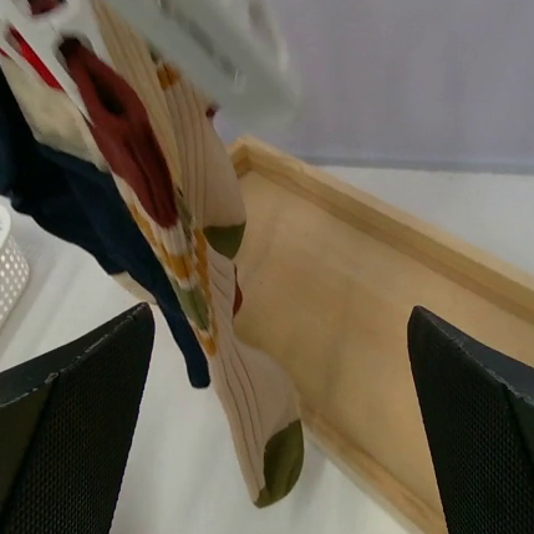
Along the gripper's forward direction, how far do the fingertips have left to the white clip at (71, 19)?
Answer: About 55 mm.
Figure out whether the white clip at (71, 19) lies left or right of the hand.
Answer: Left.
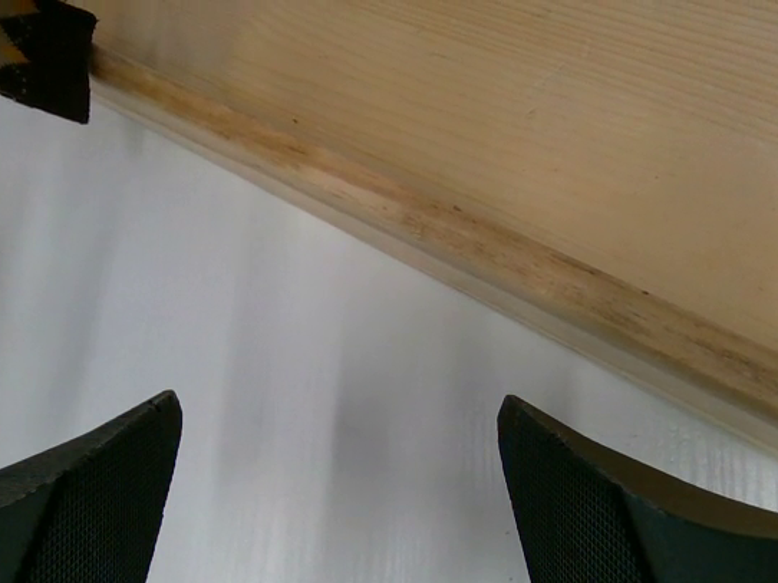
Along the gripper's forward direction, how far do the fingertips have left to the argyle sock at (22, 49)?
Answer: About 165 mm.
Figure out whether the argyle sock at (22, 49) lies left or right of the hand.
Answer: Left.
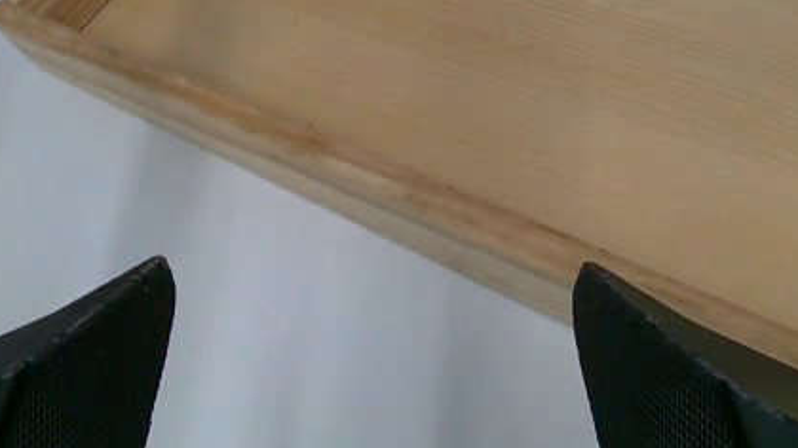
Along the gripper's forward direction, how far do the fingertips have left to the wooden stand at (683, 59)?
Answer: About 185 mm.
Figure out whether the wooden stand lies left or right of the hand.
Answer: Right.
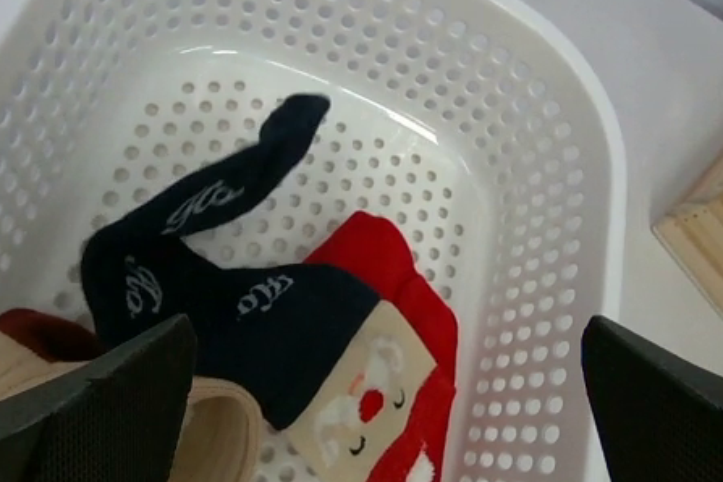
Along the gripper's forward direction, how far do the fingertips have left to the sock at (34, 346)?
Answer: About 35 mm.
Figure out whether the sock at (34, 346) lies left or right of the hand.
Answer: Left.
